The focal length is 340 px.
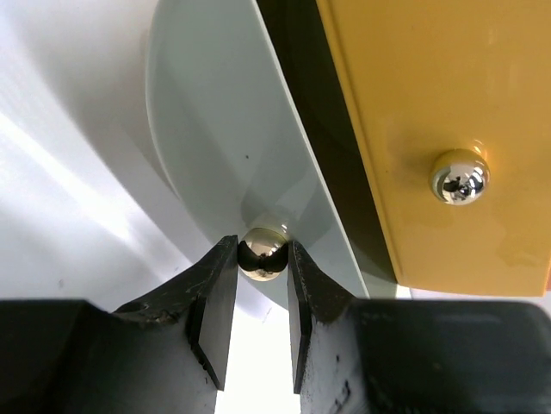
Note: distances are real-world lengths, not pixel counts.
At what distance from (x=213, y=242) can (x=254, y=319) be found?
0.373 ft

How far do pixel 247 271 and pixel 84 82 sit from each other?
0.114 meters

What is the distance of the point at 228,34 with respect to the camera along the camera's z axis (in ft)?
0.338

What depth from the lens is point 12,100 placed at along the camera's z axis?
13.2 cm

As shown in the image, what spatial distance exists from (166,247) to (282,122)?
11.5cm

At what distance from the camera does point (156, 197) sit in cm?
18.8

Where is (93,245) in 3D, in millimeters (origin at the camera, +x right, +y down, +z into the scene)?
(-87, 17, 160)

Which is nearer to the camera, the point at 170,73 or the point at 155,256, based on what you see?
the point at 170,73

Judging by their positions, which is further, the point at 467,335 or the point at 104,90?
the point at 104,90

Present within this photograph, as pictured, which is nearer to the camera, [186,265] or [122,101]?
[122,101]

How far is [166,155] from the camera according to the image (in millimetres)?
152

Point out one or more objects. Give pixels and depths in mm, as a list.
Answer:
- grey-green bottom drawer [215,130]: 130 mm

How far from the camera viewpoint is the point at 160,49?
0.116m

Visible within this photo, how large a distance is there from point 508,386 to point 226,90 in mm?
111

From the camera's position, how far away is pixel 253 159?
5.17 inches

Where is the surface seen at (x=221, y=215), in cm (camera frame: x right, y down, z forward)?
(-2.6, 0.2, 16.2)

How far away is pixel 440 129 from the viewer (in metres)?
0.122

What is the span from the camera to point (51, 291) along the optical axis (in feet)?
0.477
